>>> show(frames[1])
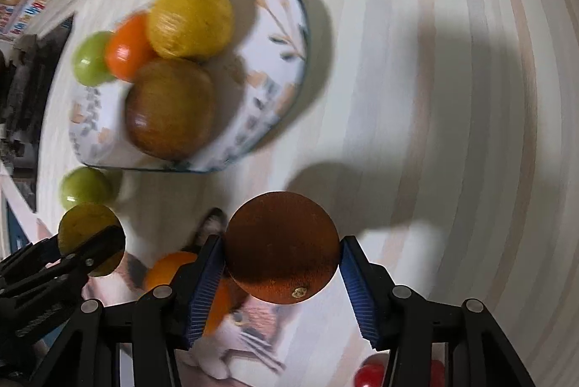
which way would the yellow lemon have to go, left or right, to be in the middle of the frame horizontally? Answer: right
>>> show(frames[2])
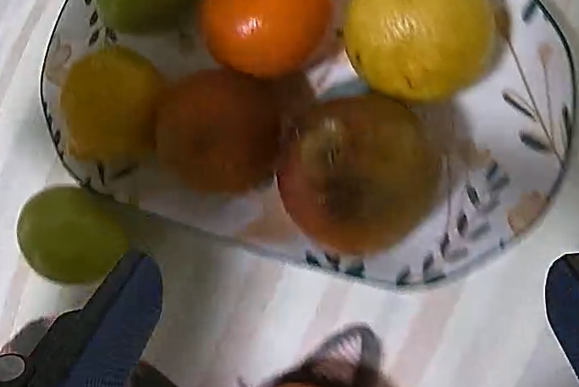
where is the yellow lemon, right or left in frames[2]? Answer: right
